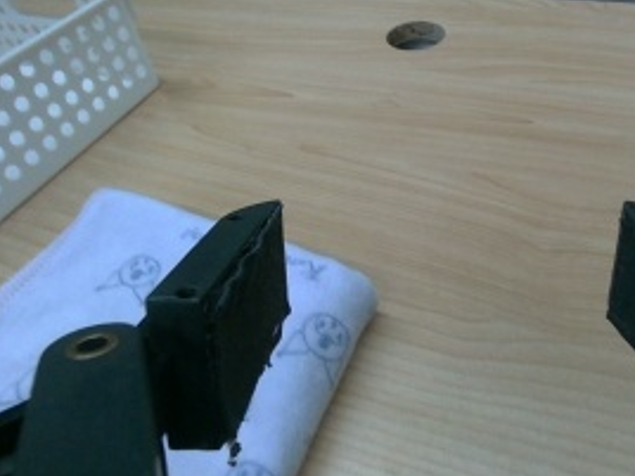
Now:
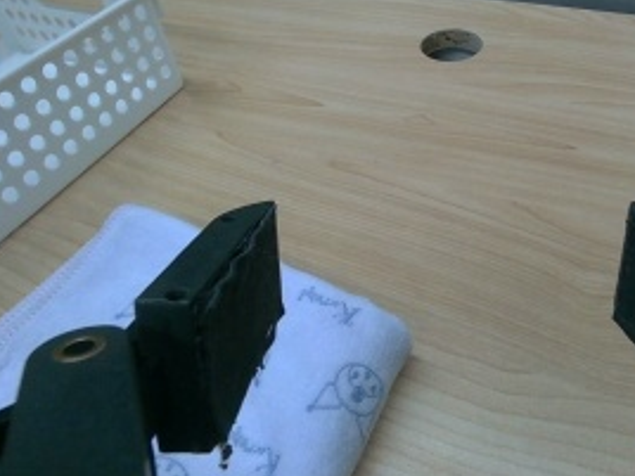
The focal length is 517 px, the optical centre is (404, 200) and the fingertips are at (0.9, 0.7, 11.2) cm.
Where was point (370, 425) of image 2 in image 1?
[338, 371]
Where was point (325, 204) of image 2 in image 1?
[297, 184]
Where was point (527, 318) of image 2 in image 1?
[486, 274]
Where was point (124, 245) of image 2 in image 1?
[102, 224]
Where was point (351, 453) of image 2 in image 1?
[320, 395]
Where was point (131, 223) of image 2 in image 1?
[108, 205]
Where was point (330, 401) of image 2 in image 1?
[298, 347]
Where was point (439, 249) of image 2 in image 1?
[404, 218]
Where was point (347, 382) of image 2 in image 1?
[314, 330]
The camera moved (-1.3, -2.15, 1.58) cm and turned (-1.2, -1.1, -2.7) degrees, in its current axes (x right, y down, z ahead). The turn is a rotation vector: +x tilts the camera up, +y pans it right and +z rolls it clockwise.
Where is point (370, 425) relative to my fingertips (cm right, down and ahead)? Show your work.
Same point in image 1: (338, 371)
Lens distortion: small
Corrected for the turn = (338, 371) rotated by (1.2, 1.1, 2.7) degrees = (341, 356)
Disparity in y = 356 - 425 = -69 px
Pixels from centre = 356 - 200 = 156 px
Depth = (focal length * move down - pixels from centre * move ahead) / disparity = (517 * (-2.15) - 156 * 1.58) / (-69) = (-1111.55 - 246.48) / (-69) = -1358.03 / (-69) = 19.7 cm
Right of the camera = (x - centre x) * depth / focal length = (370 - 404) * 19.7 / 517 = -1.3 cm
Down from the camera = (y - centre y) * depth / focal length = (425 - 200) * 19.7 / 517 = 8.6 cm
Offset = (right, down, depth) - fingertips = (-1.3, 8.6, 19.7) - (0.9, 0.7, 11.2) = (-2.2, 7.9, 8.5) cm
Would closing now pinch that exact spot? no
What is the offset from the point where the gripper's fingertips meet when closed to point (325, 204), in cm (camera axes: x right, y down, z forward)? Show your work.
Same point in image 1: (297, 184)
Lens distortion: small
Corrected for the turn = (297, 184) rotated by (1.2, 1.1, 2.7) degrees = (308, 168)
Disparity in y = 168 - 204 = -36 px
Pixels from centre = 168 - 200 = -32 px
Depth = (focal length * move down - pixels from centre * move ahead) / disparity = (517 * (-2.15) - (-32) * 1.58) / (-36) = (-1111.55 - (-50.56)) / (-36) = -1060.99 / (-36) = 29.5 cm
Right of the camera = (x - centre x) * depth / focal length = (325 - 404) * 29.5 / 517 = -4.5 cm
Down from the camera = (y - centre y) * depth / focal length = (204 - 200) * 29.5 / 517 = 0.2 cm
Offset = (right, down, depth) - fingertips = (-4.5, 0.2, 29.5) - (0.9, 0.7, 11.2) = (-5.4, -0.5, 18.3) cm
Would closing now pinch that exact spot? no
